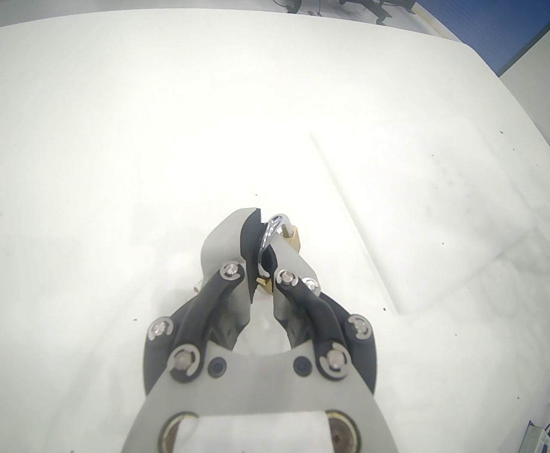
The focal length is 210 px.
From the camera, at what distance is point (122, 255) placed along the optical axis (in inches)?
5.35

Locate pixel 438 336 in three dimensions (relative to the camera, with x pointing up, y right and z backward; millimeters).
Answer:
(-96, 151, -172)

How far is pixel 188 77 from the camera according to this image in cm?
20.4

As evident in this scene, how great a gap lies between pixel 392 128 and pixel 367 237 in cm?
15.9

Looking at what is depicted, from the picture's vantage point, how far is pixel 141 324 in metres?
0.126

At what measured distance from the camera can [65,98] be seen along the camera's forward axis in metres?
0.165

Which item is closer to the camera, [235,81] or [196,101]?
[196,101]

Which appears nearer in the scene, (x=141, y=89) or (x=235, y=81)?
(x=141, y=89)

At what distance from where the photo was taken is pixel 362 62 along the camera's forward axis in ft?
0.957

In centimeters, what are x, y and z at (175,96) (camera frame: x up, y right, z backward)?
(12.6, -8.7, -19.2)

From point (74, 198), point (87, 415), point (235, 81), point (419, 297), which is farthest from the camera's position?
point (235, 81)

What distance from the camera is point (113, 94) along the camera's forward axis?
0.177 metres

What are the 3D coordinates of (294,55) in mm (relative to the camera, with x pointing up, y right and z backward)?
(224, 36, -259)

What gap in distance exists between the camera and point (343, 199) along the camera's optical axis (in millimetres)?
194

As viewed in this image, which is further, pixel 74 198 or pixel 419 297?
pixel 419 297

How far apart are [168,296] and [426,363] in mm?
210

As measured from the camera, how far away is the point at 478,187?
0.252 m

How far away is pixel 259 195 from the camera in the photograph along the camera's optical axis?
6.90 inches

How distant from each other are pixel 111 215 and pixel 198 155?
81 mm

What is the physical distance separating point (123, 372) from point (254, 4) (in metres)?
2.475

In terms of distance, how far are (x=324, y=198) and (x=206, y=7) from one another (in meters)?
2.163

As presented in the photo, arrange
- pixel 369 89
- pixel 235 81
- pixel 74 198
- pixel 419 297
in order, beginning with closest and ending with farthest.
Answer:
pixel 74 198
pixel 419 297
pixel 235 81
pixel 369 89

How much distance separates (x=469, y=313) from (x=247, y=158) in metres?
0.261
